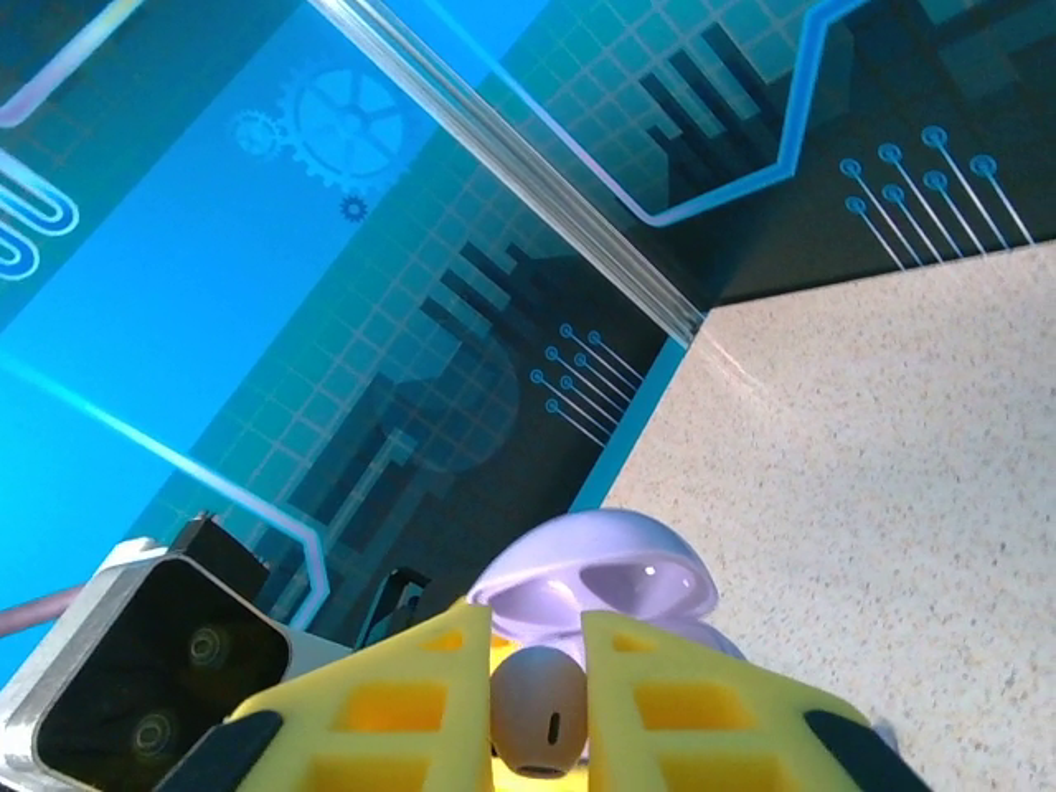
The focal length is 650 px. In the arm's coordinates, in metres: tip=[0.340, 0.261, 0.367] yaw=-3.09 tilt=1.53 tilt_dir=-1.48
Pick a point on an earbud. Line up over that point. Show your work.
Earbud: at (537, 685)
Spot straight below the gripper: (539, 642)
Error right in the picture ≈ 0.001 m
Error up in the picture ≈ -0.008 m
Picture right, in the arm's axes = (cos(yaw), sin(yaw)) = (cos(-3.09), sin(-3.09)) = (-0.999, -0.052)
Picture up, in the arm's axes = (-sin(yaw), cos(yaw)) = (0.052, -0.999)
Move = error right × picture right + error up × picture up = 0.001 × (-0.999, -0.052) + (-0.008) × (0.052, -0.999) = (-0.001, 0.008) m
Target = tip + move = (0.340, 0.261) + (-0.001, 0.008) = (0.339, 0.269) m
Distance to move = √((-0.001)² + 0.008²) = 0.008 m
Lined up before the move (within 0.02 m)? 0.008 < 0.02, so yes
